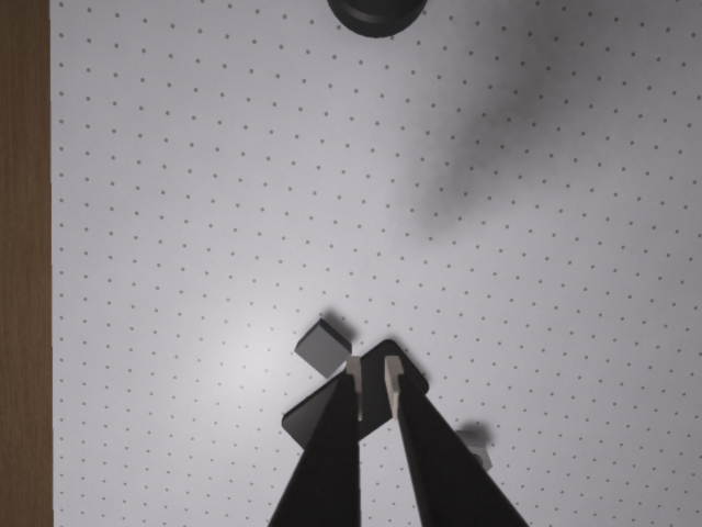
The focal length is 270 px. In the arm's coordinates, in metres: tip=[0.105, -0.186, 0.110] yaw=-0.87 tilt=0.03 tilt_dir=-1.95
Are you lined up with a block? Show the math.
Block: at (324, 348)
Spot straight below the gripper: (362, 303)
Gap right in the picture ≈ -0.037 m
Gap up in the picture ≈ -0.037 m
Picture right, in the arm's axes = (cos(yaw), sin(yaw)) = (cos(-0.87), sin(-0.87)) = (0.645, -0.764)
Picture up, in the arm's axes = (-sin(yaw), cos(yaw)) = (0.764, 0.645)
Move = gap right · picture right + gap up · picture up = -0.037 · (0.645, -0.764) + (-0.037) · (0.764, 0.645) = (-0.052, 0.004) m
Target = tip + move = (0.105, -0.186) + (-0.052, 0.004) = (0.053, -0.182) m
Distance to move = √((-0.052)² + 0.004²) = 0.052 m
Lined up (within 0.02 m)? 0.052 ≥ 0.02, so no
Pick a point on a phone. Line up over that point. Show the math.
Phone: at (372, 395)
Spot straight below the gripper: (362, 303)
Gap right in the picture ≈ 0.010 m
Gap up in the picture ≈ -0.094 m
Picture right, in the arm's axes = (cos(yaw), sin(yaw)) = (cos(-0.87), sin(-0.87)) = (0.645, -0.764)
Picture up, in the arm's axes = (-sin(yaw), cos(yaw)) = (0.764, 0.645)
Move = gap right · picture right + gap up · picture up = 0.010 · (0.645, -0.764) + (-0.094) · (0.764, 0.645) = (-0.065, -0.068) m
Target = tip + move = (0.105, -0.186) + (-0.065, -0.068) = (0.040, -0.254) m
Distance to move = √((-0.065)² + (-0.068)²) = 0.094 m
Already lined up (within 0.02 m)? 0.094 ≥ 0.02, so no
